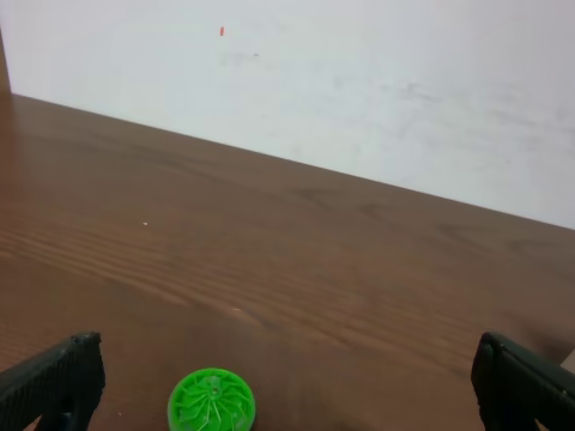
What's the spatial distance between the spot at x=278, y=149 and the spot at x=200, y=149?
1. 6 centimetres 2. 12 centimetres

2

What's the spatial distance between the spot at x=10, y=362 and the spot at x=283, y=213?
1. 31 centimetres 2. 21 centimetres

1

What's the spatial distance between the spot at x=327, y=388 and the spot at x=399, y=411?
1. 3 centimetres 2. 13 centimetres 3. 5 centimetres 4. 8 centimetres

3

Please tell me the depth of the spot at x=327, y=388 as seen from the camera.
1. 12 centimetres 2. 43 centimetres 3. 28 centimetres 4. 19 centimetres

3

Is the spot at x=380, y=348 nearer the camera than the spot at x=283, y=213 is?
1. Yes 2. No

1

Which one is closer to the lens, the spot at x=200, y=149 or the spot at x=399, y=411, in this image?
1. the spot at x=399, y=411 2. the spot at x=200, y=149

1

